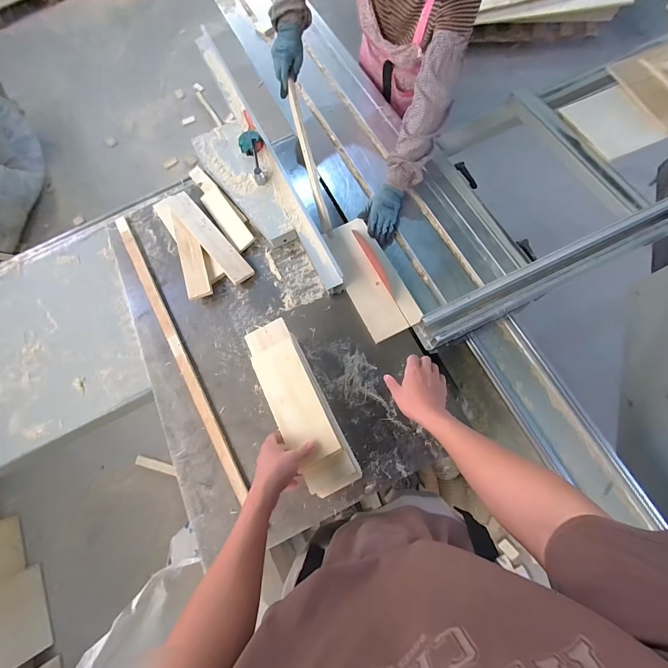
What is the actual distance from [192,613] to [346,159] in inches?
40.48

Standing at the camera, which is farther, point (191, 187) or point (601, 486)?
point (191, 187)

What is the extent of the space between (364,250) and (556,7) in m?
2.371

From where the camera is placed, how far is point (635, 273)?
134.8 cm

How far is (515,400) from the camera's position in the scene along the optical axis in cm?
78.5

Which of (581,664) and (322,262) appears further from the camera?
(322,262)

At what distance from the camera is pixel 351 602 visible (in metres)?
0.325

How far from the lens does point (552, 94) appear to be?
107.7 cm

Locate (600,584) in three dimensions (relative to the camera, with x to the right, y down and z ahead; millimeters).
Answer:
(210, 198, 248)

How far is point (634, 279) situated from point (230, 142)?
5.505ft

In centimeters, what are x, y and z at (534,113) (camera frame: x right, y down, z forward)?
(60.3, -66.4, 94.8)

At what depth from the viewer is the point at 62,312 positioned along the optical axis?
0.781m

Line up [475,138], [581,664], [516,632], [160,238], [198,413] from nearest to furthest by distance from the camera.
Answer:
1. [581,664]
2. [516,632]
3. [198,413]
4. [160,238]
5. [475,138]

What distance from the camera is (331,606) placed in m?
0.326

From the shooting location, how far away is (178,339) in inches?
30.45

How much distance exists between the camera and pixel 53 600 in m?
0.969

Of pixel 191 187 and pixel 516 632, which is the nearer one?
pixel 516 632

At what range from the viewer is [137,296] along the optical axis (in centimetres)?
81.5

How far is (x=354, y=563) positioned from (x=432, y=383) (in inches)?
12.88

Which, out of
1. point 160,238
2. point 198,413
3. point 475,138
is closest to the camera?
point 198,413

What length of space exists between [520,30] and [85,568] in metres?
3.429

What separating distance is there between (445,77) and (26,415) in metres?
1.197

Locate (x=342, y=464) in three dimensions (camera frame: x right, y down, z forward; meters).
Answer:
(0.016, 0.236, 0.569)
